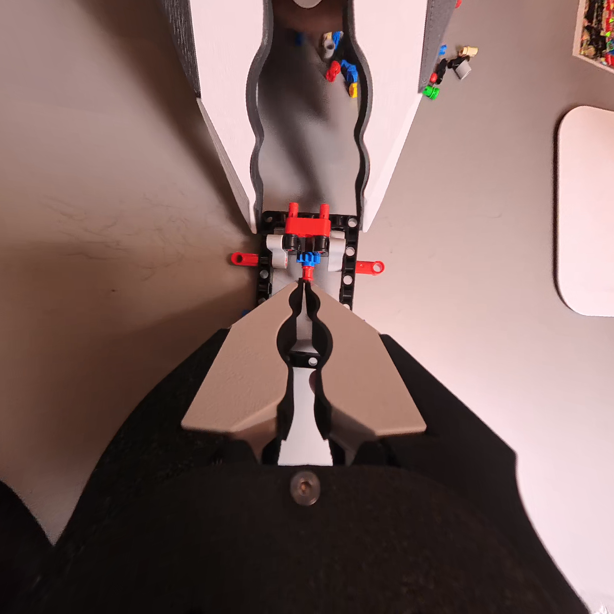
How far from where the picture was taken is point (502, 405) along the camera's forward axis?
7.56 inches

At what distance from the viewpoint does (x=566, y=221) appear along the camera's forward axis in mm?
203

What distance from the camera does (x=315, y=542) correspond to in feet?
0.14

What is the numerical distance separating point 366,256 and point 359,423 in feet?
0.42

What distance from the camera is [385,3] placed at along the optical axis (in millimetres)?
87

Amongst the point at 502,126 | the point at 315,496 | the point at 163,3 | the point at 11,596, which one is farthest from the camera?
the point at 502,126

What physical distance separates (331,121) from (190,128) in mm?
89

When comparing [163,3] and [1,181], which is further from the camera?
[1,181]

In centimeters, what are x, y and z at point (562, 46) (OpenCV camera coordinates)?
(20.7, -21.1, 20.9)

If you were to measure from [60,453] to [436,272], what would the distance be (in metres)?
0.25

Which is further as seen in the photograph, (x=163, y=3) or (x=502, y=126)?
(x=502, y=126)

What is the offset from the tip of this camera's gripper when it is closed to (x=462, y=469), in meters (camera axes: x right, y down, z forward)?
(0.034, 0.050, -0.097)

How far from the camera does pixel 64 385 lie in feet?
0.46

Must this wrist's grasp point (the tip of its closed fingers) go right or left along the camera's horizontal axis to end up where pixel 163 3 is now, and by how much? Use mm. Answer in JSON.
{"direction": "left", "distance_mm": 48}

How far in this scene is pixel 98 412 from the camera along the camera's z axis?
142 millimetres

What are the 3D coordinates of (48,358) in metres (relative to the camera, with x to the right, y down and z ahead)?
(-0.139, 0.028, 0.138)

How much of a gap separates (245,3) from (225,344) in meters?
0.12

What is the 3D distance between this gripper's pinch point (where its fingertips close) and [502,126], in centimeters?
19.9

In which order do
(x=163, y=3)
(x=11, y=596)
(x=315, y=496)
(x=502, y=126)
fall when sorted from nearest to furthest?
1. (x=315, y=496)
2. (x=163, y=3)
3. (x=11, y=596)
4. (x=502, y=126)

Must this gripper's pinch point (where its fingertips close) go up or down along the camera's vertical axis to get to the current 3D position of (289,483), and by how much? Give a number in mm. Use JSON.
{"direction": "down", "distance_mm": 49}

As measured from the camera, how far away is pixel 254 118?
0.11m

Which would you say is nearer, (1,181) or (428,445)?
(428,445)

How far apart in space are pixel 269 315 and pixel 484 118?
0.742ft

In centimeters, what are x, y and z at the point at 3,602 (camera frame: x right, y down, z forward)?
(-13.9, 13.5, 11.8)

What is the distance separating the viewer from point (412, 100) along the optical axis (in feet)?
0.34

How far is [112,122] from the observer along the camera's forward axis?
14.6 cm

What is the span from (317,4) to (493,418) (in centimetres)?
26.4
